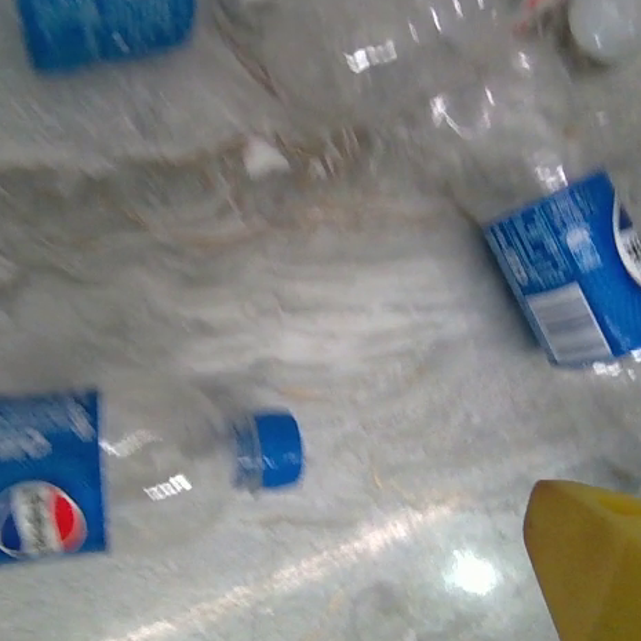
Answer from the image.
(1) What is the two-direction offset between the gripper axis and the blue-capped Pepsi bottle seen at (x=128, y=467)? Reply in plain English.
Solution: You'd move 51 millimetres to the left and 86 millimetres down.
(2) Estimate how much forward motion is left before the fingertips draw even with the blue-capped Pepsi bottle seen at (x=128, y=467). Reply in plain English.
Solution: 107 millimetres more.
